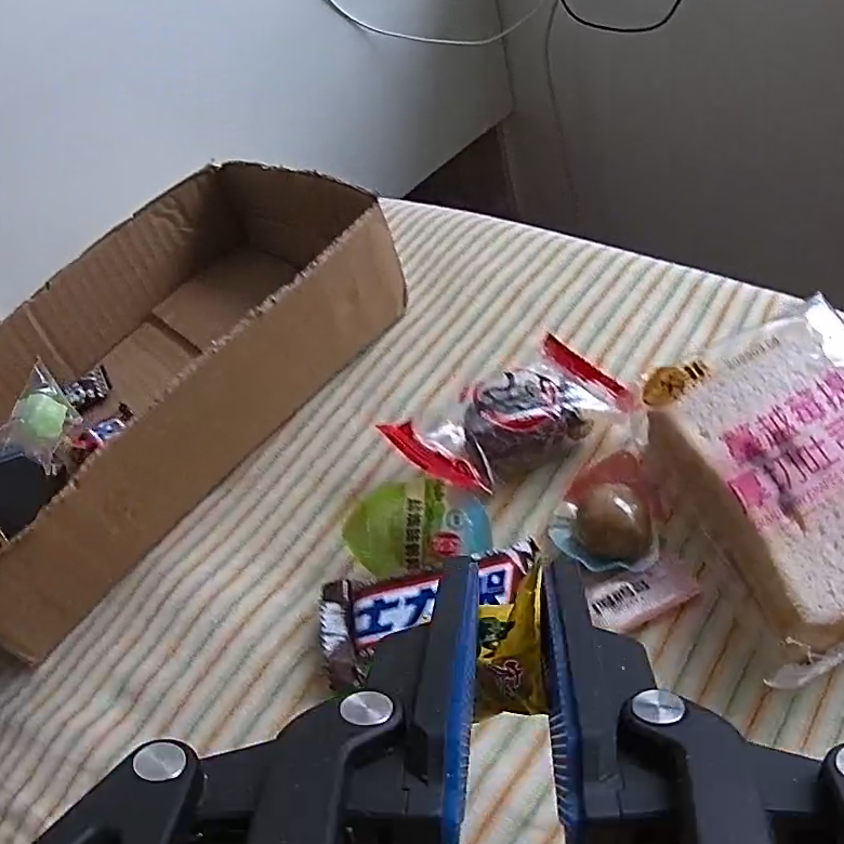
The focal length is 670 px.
The real-world width of the brown egg is close to 1.0 in.
Of the bread pack and the box, the camera is closer to the bread pack.
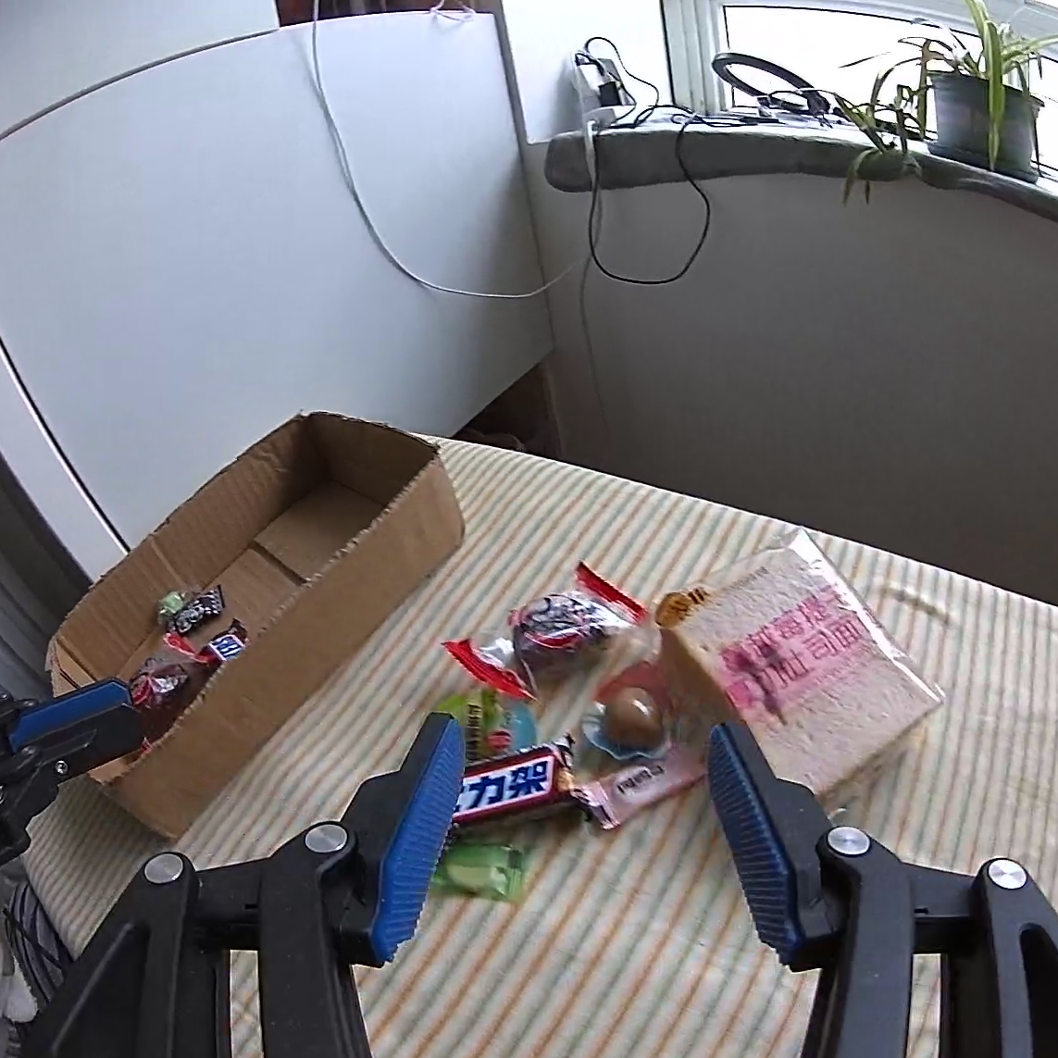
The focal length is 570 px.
Of the brown egg and the cardboard box @ (333, 516), the camera is closer to the brown egg.
